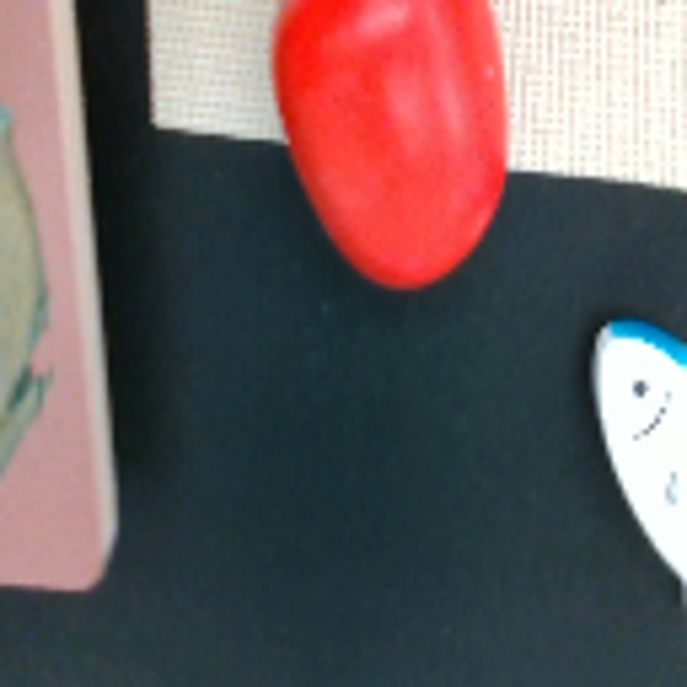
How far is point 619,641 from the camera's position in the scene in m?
0.238

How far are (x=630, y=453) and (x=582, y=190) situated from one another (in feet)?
0.205

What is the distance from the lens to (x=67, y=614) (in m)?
0.226

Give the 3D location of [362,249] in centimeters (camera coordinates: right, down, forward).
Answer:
(0.5, -1.8, 16.1)

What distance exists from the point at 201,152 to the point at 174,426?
0.211 ft

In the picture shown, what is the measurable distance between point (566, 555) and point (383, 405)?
78 mm

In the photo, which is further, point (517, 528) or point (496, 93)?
point (517, 528)

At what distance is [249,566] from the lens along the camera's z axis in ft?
0.726

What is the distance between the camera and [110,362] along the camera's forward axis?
7.65 inches

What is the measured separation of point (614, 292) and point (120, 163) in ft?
0.464

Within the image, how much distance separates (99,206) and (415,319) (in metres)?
0.092

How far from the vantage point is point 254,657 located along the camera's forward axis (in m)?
0.235

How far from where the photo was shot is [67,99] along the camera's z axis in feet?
0.473

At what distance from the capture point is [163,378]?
0.196 meters

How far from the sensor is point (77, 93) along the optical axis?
0.484 ft

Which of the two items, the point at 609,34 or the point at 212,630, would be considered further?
the point at 212,630

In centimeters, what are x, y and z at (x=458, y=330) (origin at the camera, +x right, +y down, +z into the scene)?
(3.5, -0.4, 19.4)

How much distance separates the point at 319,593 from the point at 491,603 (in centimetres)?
6.0

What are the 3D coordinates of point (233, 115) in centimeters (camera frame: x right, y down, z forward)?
(-2.9, -4.6, 17.3)

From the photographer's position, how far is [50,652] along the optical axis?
9.09 inches

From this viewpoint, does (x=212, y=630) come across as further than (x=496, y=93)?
Yes
